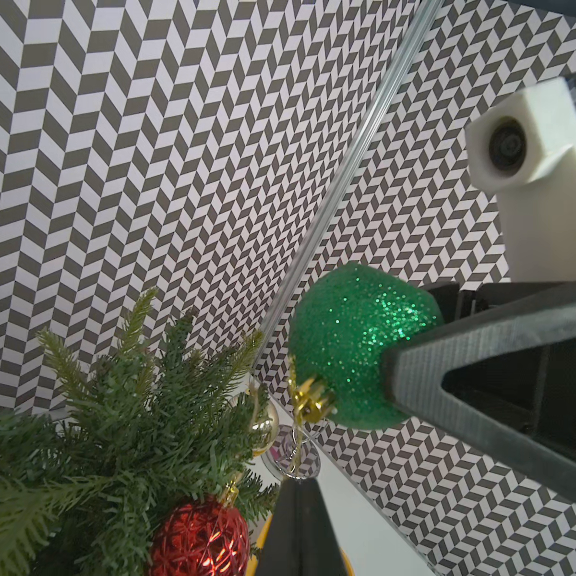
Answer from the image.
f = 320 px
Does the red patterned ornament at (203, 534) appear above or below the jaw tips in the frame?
The red patterned ornament at (203, 534) appears below the jaw tips in the frame.
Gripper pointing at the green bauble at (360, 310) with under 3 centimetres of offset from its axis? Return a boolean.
False
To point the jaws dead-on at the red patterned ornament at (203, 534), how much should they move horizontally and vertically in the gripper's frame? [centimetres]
Shift 3.8 centimetres left and 8.0 centimetres down.
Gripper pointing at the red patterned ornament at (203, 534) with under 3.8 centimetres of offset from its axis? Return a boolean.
False
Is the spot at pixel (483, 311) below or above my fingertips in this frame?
The spot at pixel (483, 311) appears above the fingertips in the frame.
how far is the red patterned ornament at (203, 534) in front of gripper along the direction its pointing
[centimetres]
3.3 centimetres more.
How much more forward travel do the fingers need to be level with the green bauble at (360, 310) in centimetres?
2.6 centimetres forward.
